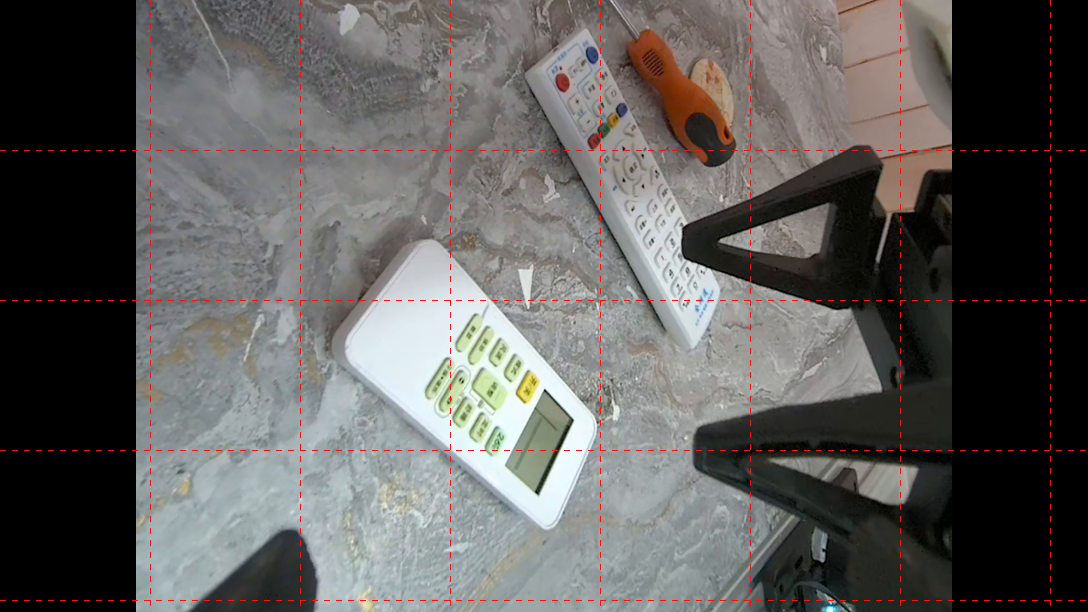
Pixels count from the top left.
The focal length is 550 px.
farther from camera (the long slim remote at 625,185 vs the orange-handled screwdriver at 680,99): orange-handled screwdriver
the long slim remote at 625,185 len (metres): 0.182
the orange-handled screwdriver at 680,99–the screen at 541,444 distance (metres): 0.216
